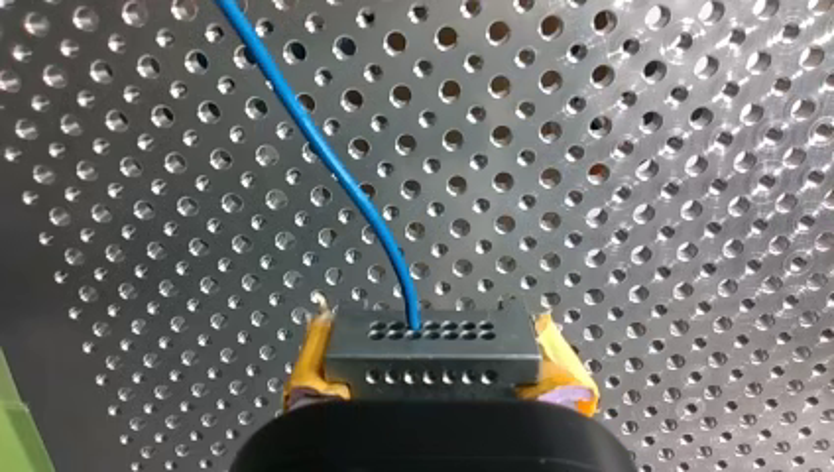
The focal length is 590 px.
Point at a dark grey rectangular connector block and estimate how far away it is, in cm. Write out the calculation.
Location: (471, 356)
Edge pixels: (326, 357), (535, 347)
Apparent size = √((535 - 326)² + (357 - 347)²) = 209 px
True size ≈ 4.0 cm
Distance from the camera = focal length × true size / apparent size = 590 × 4.0 / 209 = 11.3 cm
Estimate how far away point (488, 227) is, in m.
0.265
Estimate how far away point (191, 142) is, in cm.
25.4
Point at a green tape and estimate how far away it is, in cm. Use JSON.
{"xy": [16, 453], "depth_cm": 33.4}
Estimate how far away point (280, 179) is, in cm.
25.9
